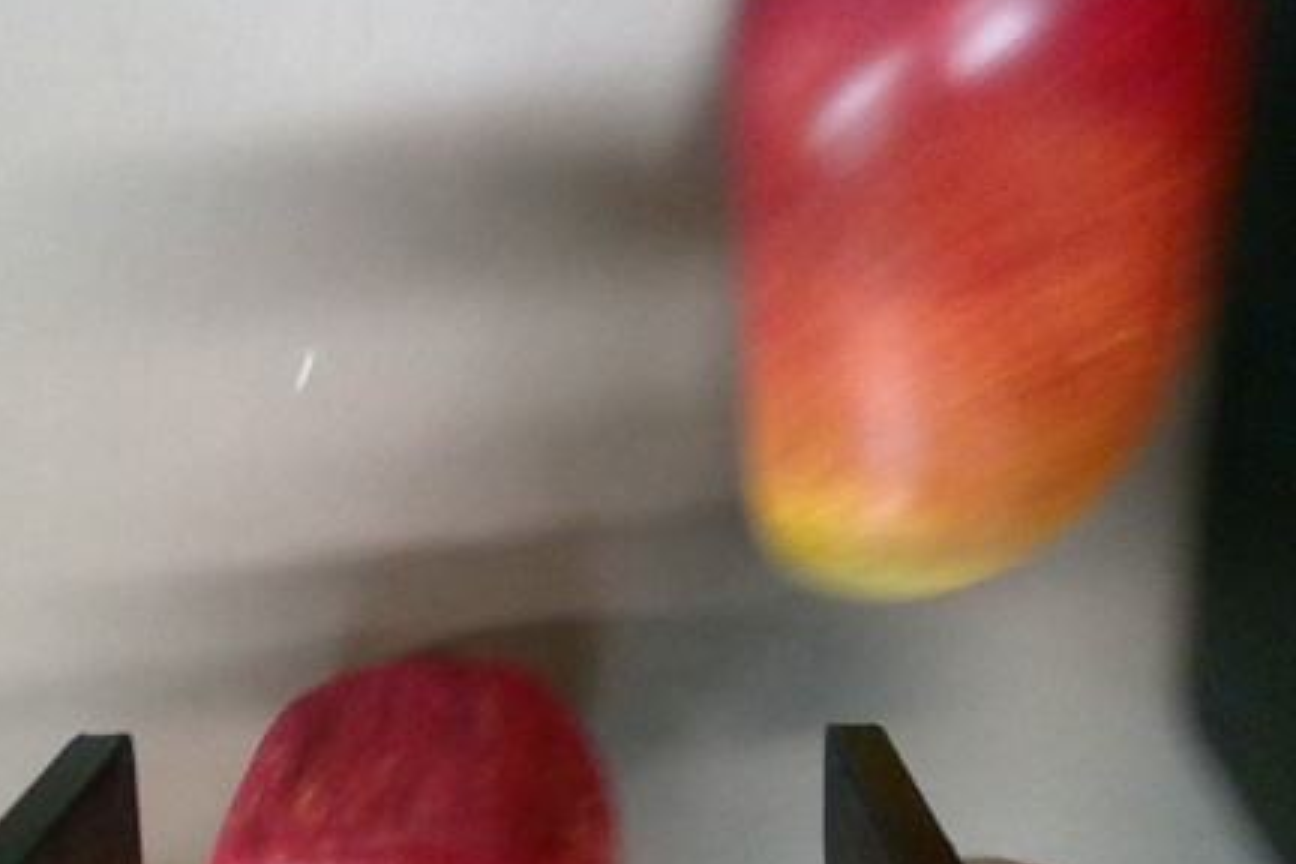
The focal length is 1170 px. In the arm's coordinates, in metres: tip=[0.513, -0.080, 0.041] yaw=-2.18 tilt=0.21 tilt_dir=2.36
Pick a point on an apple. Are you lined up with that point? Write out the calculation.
Apple: at (403, 847)
Where the gripper would land: (514, 580)
Gap right in the picture ≈ -0.011 m
Gap up in the picture ≈ -0.010 m
Picture right, in the arm's axes = (cos(yaw), sin(yaw)) = (cos(-2.18), sin(-2.18)) = (-0.572, -0.820)
Picture up, in the arm's axes = (-sin(yaw), cos(yaw)) = (0.820, -0.572)
Move = gap right × picture right + gap up × picture up = -0.011 × (-0.572, -0.820) + (-0.010) × (0.820, -0.572) = (-0.002, 0.015) m
Goal = tip + move = (0.513, -0.080) + (-0.002, 0.015) = (0.511, -0.065) m
Distance to move = √((-0.002)² + 0.015²) = 0.015 m
Lined up (within 0.02 m)? 0.015 < 0.02, so yes
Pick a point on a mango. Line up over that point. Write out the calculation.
Mango: at (976, 172)
Where the gripper would land: (514, 580)
Gap right in the picture ≈ 0.059 m
Gap up in the picture ≈ 0.083 m
Picture right, in the arm's axes = (cos(yaw), sin(yaw)) = (cos(-2.18), sin(-2.18)) = (-0.572, -0.820)
Picture up, in the arm's axes = (-sin(yaw), cos(yaw)) = (0.820, -0.572)
Move = gap right × picture right + gap up × picture up = 0.059 × (-0.572, -0.820) + 0.083 × (0.820, -0.572) = (0.034, -0.096) m
Goal = tip + move = (0.513, -0.080) + (0.034, -0.096) = (0.547, -0.176) m
Distance to move = √(0.034² + (-0.096)²) = 0.102 m
Lined up to begin with (within 0.02 m)? 0.102 ≥ 0.02, so no
